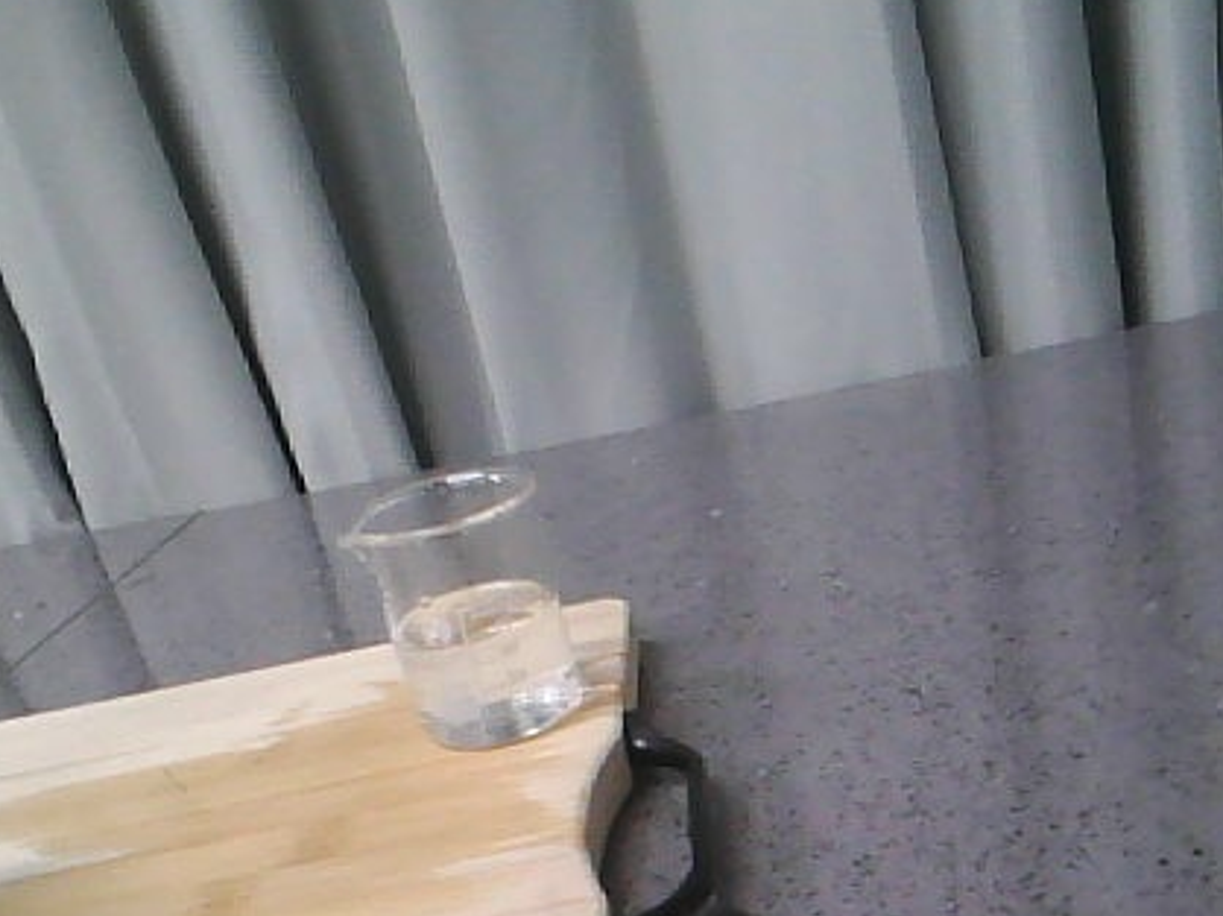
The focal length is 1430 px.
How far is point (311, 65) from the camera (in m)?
0.71
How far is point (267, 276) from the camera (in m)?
0.73
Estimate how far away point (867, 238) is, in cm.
70.3
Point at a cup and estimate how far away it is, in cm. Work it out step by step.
Position in the image: (454, 542)
Endpoints: (389, 626), (555, 587)
Apparent size = √((555 − 389)² + (626 − 587)²) = 171 px
Physical size ≈ 4.3 cm
Distance from the camera = focal length × physical size ÷ apparent size = 1430 × 4.3 ÷ 171 = 36.0 cm
